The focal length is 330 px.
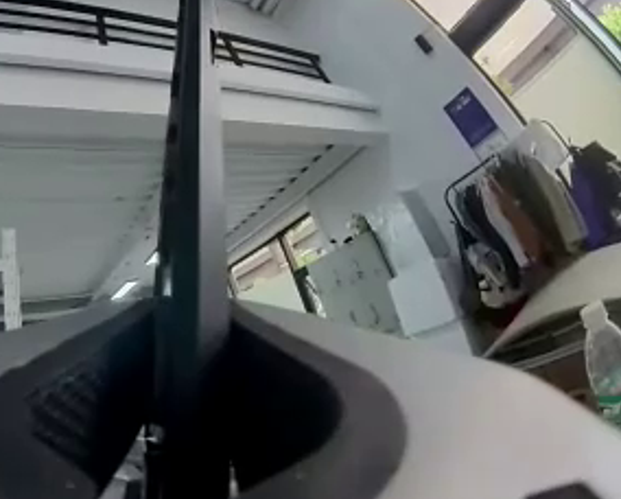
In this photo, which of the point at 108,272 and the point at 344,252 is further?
the point at 108,272

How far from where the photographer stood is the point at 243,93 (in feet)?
7.166

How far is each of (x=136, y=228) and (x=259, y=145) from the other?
1.772 metres

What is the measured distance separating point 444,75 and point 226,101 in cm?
212.5

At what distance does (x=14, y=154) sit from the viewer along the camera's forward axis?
1.595 metres

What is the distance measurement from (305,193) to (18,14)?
3.607m

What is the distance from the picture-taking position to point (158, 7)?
2442mm

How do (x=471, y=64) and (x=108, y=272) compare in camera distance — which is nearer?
(x=471, y=64)

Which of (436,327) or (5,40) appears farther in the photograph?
(436,327)

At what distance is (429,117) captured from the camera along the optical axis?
10.148 feet

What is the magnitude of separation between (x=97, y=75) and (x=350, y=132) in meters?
2.271

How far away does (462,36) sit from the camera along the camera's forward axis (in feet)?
9.458

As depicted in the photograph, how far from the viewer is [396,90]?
10.624ft

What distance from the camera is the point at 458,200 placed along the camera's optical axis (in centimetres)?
284.1

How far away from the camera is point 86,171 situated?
2.171m

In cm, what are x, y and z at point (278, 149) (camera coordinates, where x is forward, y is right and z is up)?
(335.9, -29.4, 100.9)

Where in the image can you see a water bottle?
(611,373)

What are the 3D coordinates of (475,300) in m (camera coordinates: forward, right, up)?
(2.847, 1.323, -0.448)
